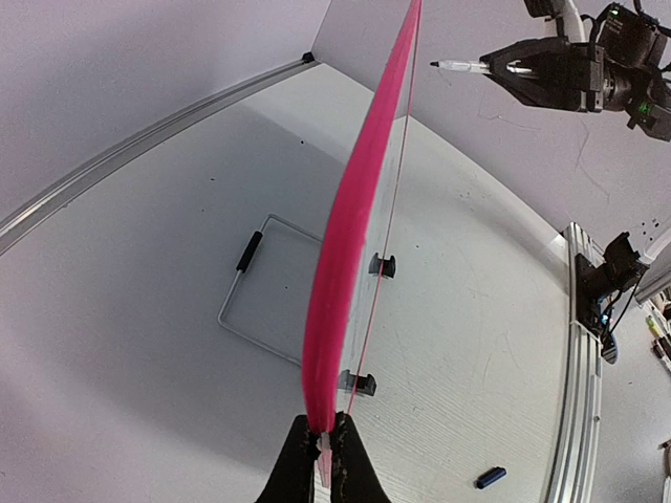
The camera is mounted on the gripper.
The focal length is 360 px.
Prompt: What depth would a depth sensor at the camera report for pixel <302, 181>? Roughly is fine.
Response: Approximately 0.50 m.

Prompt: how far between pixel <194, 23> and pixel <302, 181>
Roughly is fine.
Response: Approximately 0.29 m.

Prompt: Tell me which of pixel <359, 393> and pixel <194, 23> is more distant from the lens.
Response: Pixel <194, 23>.

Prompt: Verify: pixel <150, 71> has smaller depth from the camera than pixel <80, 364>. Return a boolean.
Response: False

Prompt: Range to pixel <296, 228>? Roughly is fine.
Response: Approximately 0.45 m.

